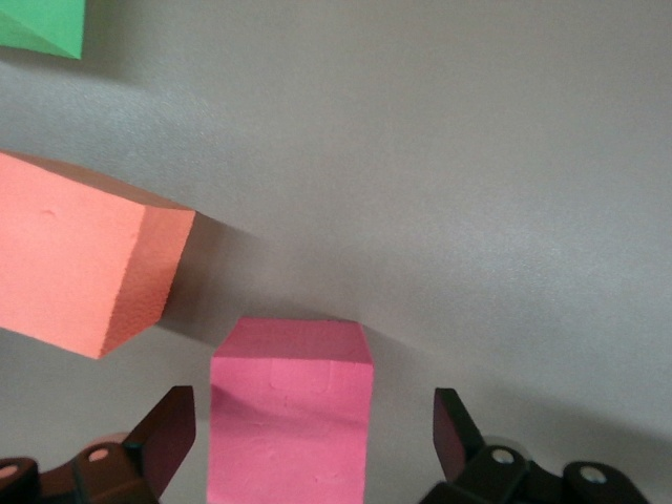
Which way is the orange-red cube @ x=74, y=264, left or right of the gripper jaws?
left
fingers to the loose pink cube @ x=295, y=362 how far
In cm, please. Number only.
2.7
